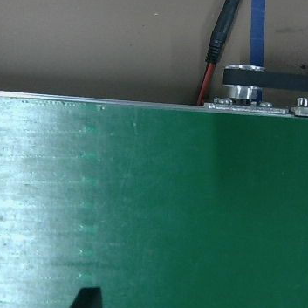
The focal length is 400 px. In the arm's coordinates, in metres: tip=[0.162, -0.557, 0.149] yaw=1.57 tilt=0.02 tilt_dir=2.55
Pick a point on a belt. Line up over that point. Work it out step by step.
Belt: at (172, 221)
Spot straight below the gripper: (211, 231)
Offset right in the image: about -0.023 m
Offset up in the image: about 0.006 m
Image right, in the arm's axes = (cos(yaw), sin(yaw)) = (cos(1.57), sin(1.57)) = (0.001, 1.000)
Image up, in the arm's axes = (-sin(yaw), cos(yaw)) = (-1.000, 0.001)
Move = offset right * image right + offset up * image up = -0.023 * (0.001, 1.000) + 0.006 * (-1.000, 0.001) = (-0.006, -0.023) m
Target = tip + move = (0.162, -0.557) + (-0.006, -0.023) = (0.156, -0.580) m
Length of the move = sqrt((-0.006)^2 + (-0.023)^2) = 0.024 m
Already lined up (within 0.02 m)? 0.024 >= 0.02, so no
